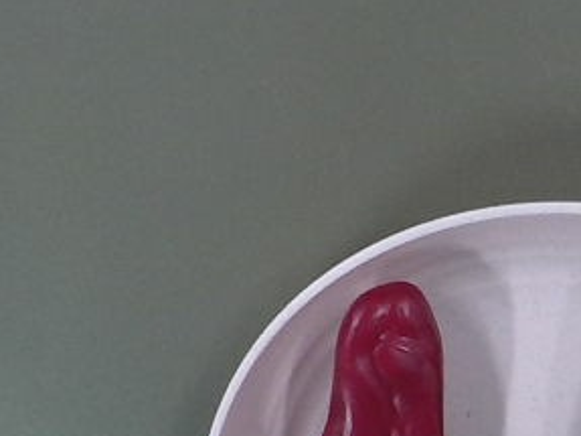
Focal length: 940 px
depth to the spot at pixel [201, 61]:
0.283 metres
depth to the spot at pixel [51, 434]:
0.320 metres
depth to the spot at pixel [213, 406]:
0.307 metres
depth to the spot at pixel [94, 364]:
0.311 metres
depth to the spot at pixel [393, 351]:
0.260 metres
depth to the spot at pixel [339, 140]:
0.280 metres
